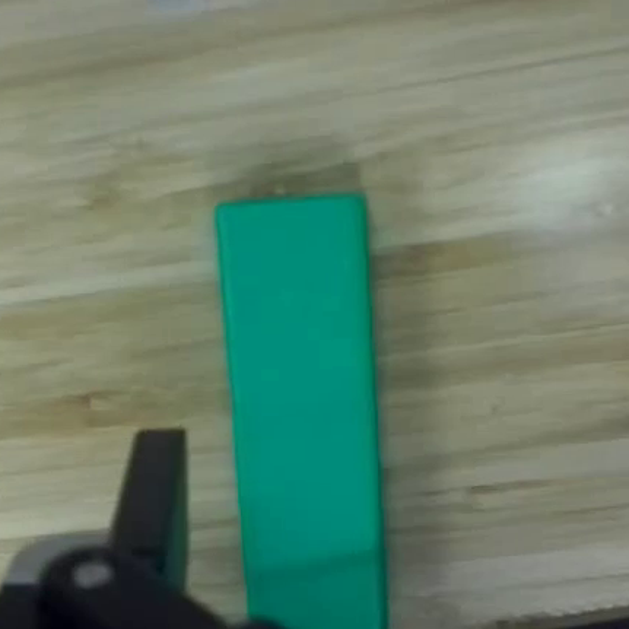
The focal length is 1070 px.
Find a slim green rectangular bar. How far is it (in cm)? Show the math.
Location: (294, 241)
Opposite edges: (233, 422), (377, 414)
Size in pixels = √((377 - 233)² + (422 - 414)²) = 144 px
Real size ≈ 2.8 cm
Distance from the camera = focal length × real size / size in pixels = 1070 × 2.8 / 144 = 20.8 cm
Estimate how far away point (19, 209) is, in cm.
22.2
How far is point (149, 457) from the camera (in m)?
0.144
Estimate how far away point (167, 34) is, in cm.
21.3
